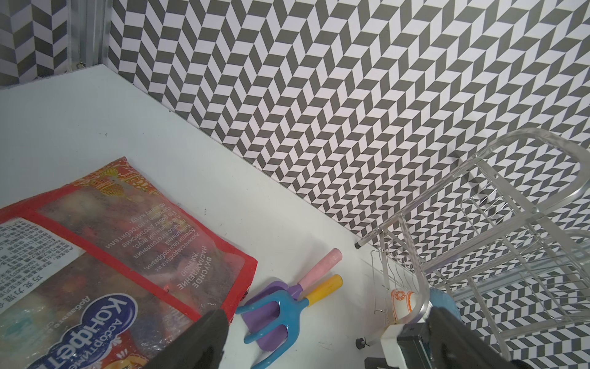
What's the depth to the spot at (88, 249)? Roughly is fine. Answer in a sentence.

The z-distance from the camera to the spot at (88, 249) is 20cm.

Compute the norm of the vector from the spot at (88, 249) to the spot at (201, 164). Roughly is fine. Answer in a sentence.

The distance of the spot at (88, 249) from the spot at (201, 164) is about 23cm.

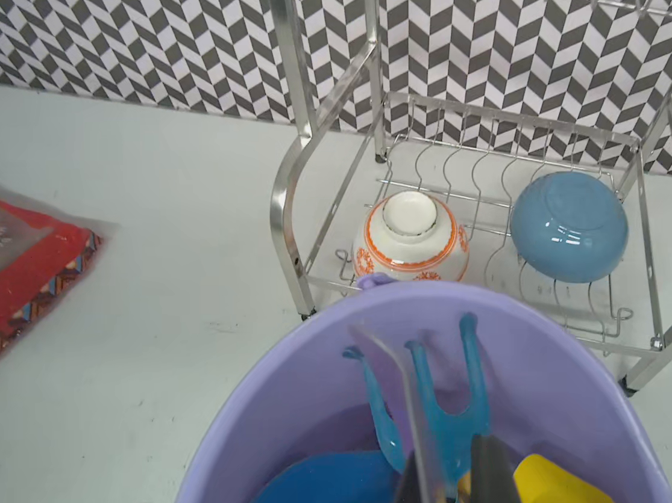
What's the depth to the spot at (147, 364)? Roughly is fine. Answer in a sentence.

The z-distance from the camera to the spot at (147, 364) is 42cm.

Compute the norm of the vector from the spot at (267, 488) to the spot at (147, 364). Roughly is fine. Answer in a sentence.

The distance of the spot at (267, 488) from the spot at (147, 364) is about 24cm.

